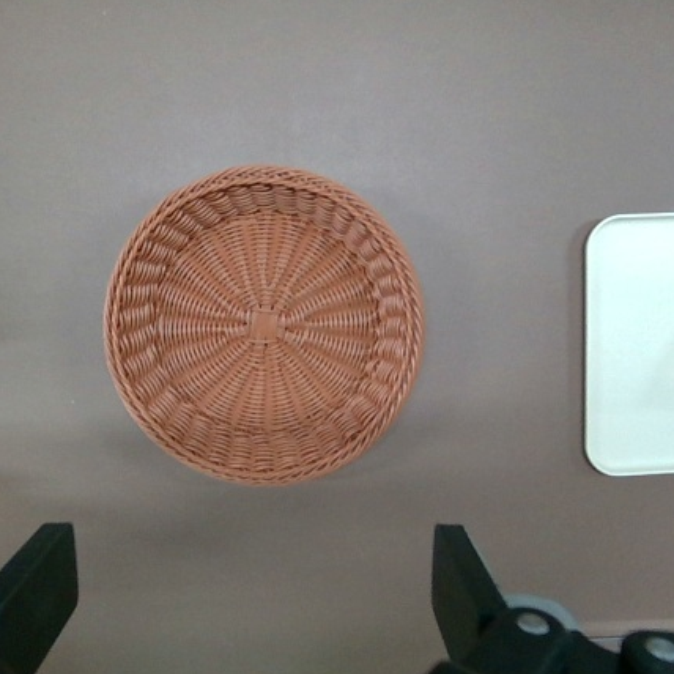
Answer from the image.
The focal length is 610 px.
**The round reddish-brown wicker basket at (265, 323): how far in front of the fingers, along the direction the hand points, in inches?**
17.5in

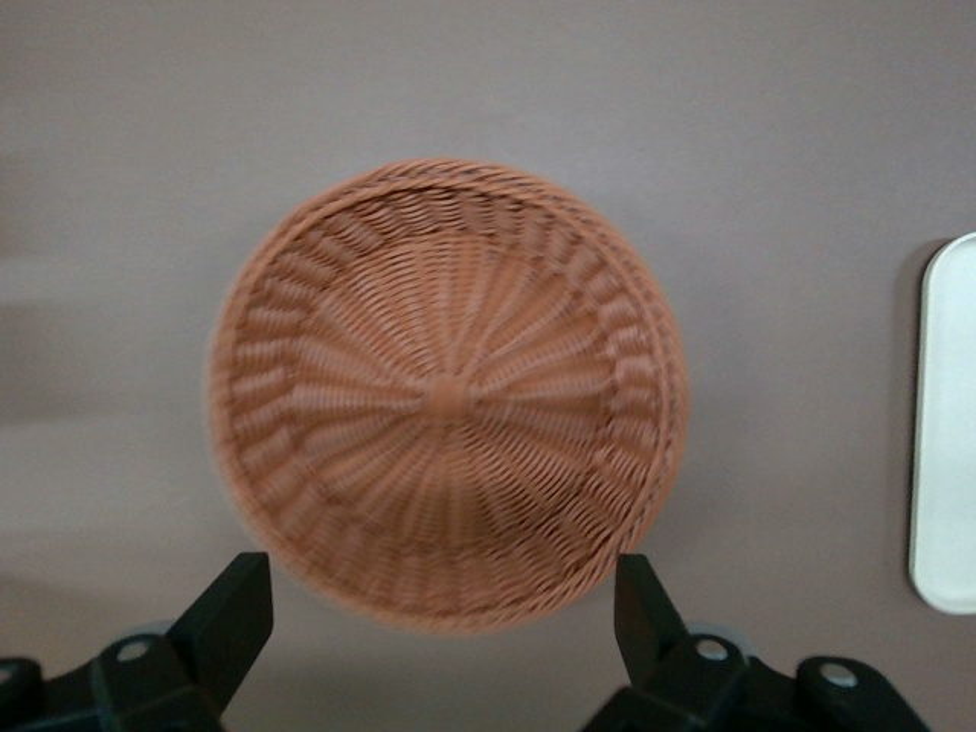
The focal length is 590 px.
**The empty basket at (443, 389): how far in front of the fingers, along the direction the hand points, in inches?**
9.5in

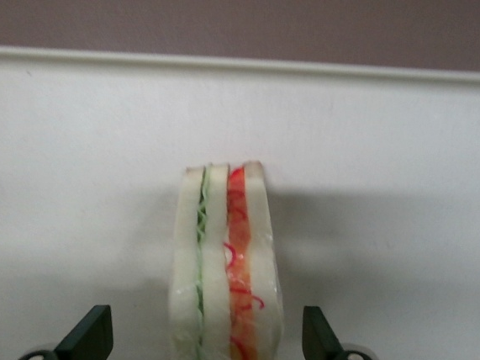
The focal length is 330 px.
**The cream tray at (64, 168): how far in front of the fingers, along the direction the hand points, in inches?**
1.9in

